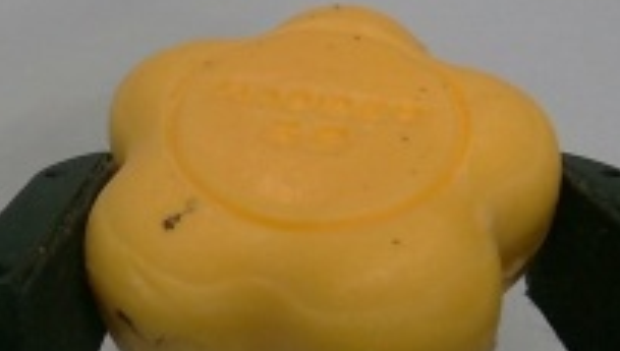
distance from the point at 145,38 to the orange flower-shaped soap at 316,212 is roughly 14.3 cm
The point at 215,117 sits 7.9 cm from the camera.
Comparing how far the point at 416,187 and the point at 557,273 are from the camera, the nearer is the point at 416,187.
